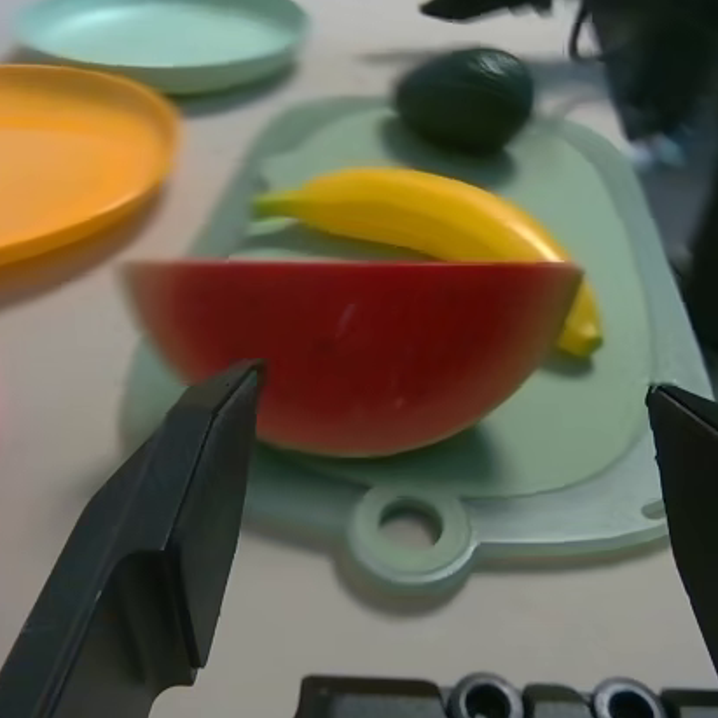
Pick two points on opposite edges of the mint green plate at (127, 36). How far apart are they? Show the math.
Physical span ~ 19.5 cm
Edge pixels: (20, 36), (303, 36)
Span in the image = 303 - 20 = 283 px
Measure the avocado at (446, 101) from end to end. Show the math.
Physical span ~ 7.9 cm
Edge pixels: (395, 101), (533, 101)
Span in the image = 533 - 395 = 138 px
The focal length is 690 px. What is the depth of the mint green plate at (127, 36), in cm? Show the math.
Distance = focal length * physical span / span in the image = 690 * 19.5 / 283 = 47.5 cm
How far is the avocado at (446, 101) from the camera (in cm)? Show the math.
Distance = focal length * physical span / span in the image = 690 * 7.9 / 138 = 39.5 cm
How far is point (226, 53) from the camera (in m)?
0.49
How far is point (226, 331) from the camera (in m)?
0.20
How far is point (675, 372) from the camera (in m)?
0.26
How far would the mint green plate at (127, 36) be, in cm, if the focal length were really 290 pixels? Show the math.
Distance = focal length * physical span / span in the image = 290 * 19.5 / 283 = 20.0 cm
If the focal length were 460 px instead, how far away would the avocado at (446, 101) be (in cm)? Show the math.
Distance = focal length * physical span / span in the image = 460 * 7.9 / 138 = 26.3 cm
